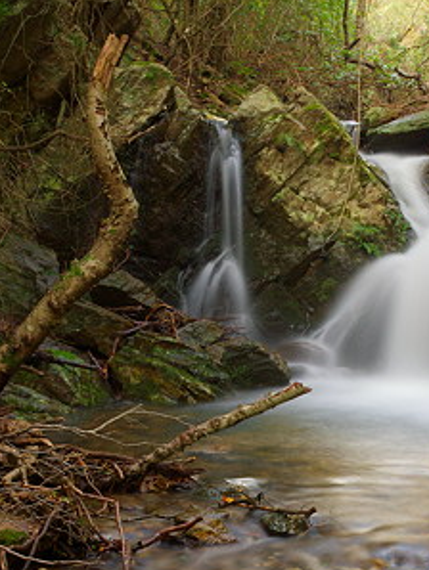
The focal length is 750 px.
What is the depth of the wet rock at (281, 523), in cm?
479.3
